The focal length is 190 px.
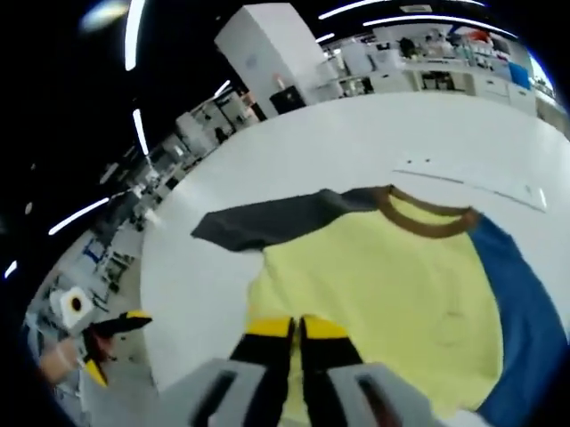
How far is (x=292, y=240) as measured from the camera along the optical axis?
0.258 m

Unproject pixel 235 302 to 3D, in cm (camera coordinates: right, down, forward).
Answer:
(-8.2, 10.3, 24.0)

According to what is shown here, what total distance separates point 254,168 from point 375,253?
1.579 feet

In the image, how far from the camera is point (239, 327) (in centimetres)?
21.0

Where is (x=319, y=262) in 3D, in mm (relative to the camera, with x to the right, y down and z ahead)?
(29, 38, 211)

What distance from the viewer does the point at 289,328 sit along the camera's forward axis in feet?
0.300

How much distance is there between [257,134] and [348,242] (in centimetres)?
93.7

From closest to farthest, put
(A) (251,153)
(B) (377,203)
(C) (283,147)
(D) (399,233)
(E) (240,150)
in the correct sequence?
(D) (399,233), (B) (377,203), (C) (283,147), (A) (251,153), (E) (240,150)

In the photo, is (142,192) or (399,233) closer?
(399,233)

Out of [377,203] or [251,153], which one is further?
[251,153]

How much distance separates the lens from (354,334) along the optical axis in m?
0.141

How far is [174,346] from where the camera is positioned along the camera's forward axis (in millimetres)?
238

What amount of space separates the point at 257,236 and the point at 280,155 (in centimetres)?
32.1

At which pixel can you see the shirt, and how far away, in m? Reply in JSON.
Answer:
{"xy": [392, 294], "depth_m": 0.148}

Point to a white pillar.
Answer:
(267,49)

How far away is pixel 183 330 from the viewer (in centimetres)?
25.4

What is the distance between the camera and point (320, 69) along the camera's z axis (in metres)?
1.737

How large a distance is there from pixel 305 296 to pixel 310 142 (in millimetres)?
438

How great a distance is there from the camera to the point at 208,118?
4.371 meters
